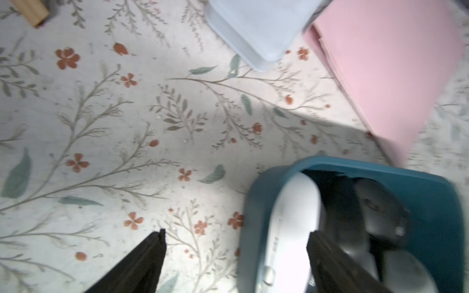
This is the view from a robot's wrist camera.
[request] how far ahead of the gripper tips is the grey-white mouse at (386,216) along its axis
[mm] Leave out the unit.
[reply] 53
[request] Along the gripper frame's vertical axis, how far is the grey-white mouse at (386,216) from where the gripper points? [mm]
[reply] 43 down
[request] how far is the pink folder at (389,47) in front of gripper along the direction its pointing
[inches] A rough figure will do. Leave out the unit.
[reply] 8
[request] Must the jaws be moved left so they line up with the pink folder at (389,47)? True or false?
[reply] False
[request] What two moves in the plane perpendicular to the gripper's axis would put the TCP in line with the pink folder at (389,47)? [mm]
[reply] 224 right and 101 up
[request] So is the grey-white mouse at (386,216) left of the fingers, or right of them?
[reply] right
